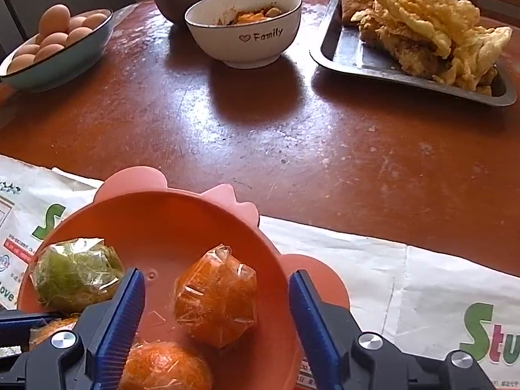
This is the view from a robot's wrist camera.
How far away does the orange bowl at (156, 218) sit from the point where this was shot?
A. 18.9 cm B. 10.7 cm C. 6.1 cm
A
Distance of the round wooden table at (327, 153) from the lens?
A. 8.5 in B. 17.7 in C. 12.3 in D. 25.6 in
A
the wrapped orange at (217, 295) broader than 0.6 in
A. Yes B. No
A
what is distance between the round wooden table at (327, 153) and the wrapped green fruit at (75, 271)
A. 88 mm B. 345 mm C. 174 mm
C
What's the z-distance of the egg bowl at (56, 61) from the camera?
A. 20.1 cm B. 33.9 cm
B
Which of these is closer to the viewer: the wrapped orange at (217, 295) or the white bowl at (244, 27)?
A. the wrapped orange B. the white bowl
A
